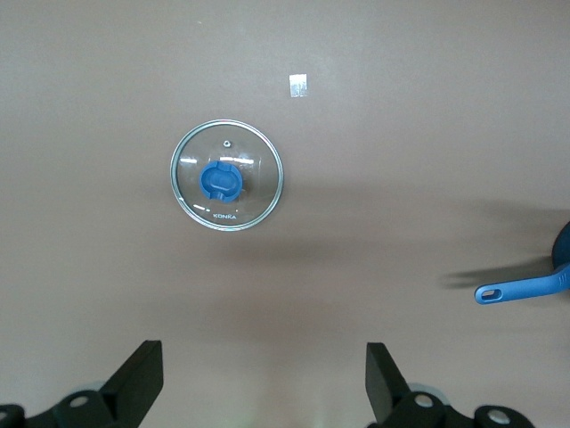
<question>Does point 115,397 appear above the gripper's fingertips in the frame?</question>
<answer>No.</answer>
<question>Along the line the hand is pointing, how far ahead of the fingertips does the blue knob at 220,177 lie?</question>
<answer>Around 0.325 m to go.</answer>
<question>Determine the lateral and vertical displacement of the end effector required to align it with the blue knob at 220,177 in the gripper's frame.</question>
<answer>0.084 m left and 0.090 m up in the gripper frame.</answer>
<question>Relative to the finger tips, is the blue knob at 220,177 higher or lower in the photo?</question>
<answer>The blue knob at 220,177 is higher in the photo.</answer>
